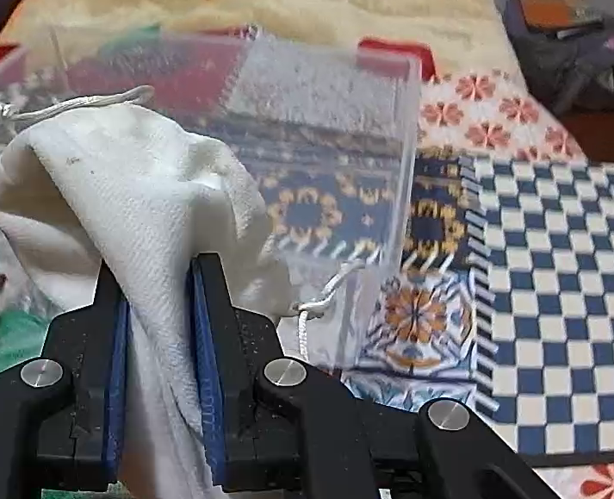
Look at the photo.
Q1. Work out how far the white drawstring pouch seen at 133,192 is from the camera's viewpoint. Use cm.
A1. About 10.3 cm

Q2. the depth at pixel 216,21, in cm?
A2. About 53.1 cm

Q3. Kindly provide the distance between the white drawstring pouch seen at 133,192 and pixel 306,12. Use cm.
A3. About 53.7 cm

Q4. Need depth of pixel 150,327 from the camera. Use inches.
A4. About 3.7 in

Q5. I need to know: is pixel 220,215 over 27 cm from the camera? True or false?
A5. False

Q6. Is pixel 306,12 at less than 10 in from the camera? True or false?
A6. False

